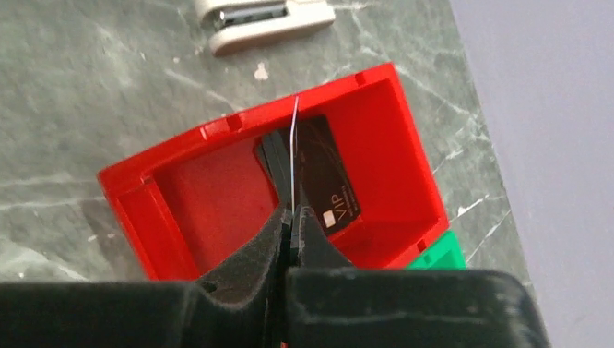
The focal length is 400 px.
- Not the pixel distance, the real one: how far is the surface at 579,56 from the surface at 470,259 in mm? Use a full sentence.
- distance from the surface at 579,56 to the surface at 470,259 is roughly 222 mm
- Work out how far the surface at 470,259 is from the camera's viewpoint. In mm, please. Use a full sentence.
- The scene depth at the surface at 470,259 is 412 mm.
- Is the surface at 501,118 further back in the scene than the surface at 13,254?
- Yes.
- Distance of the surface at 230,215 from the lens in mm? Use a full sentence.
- Seen from the camera, the surface at 230,215 lies at a depth of 266 mm.
